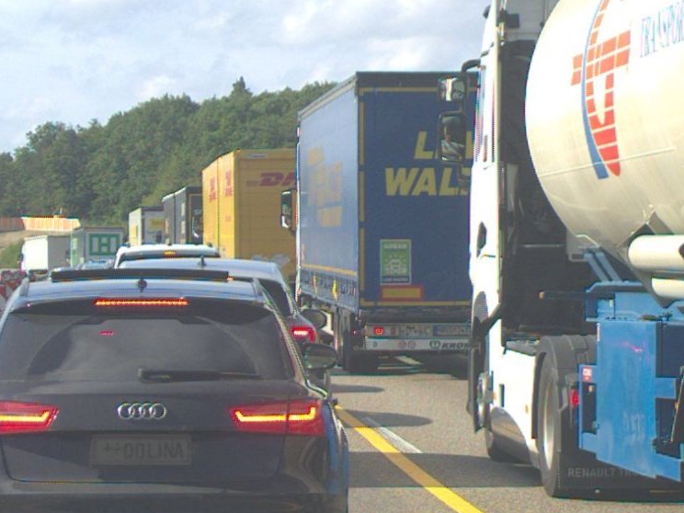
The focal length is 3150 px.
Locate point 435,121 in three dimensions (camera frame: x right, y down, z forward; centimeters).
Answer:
(122, -174, 4122)

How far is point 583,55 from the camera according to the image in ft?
66.1

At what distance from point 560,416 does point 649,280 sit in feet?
3.97

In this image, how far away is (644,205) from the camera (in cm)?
1864

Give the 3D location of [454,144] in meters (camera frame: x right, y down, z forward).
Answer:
(1.47, -1.45, 41.21)

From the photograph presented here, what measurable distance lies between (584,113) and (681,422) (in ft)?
12.8

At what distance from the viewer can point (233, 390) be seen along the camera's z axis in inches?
523

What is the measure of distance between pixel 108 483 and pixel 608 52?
21.7ft

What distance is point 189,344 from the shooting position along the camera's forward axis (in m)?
13.5

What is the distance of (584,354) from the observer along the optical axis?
790 inches

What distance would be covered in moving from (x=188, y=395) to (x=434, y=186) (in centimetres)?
2799

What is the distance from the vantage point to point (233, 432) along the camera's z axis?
1328 centimetres

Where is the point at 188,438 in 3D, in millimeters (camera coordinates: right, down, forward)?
(-643, 760, 13209)

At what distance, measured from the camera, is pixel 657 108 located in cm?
1685

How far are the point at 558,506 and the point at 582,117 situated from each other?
2.44 m

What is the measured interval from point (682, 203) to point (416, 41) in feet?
78.6

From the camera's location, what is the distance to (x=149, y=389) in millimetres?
13280

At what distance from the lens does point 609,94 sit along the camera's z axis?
61.2 feet
